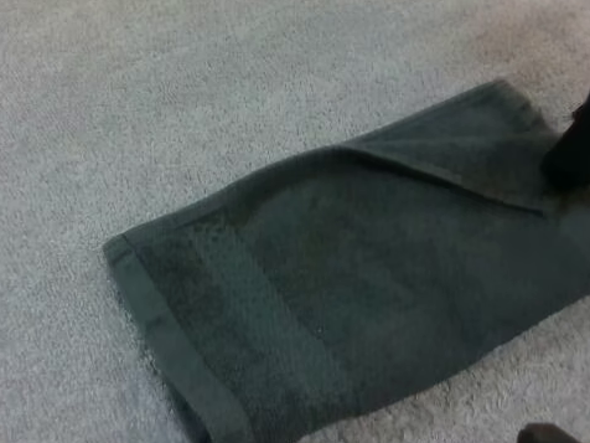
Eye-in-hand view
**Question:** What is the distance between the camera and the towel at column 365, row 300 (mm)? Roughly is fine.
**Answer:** 401

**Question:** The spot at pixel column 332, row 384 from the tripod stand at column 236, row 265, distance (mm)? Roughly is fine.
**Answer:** Not in view.

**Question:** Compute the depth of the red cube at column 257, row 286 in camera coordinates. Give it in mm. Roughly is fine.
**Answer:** No red cube visible.

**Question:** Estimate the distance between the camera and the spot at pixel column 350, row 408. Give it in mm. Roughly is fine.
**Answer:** 368

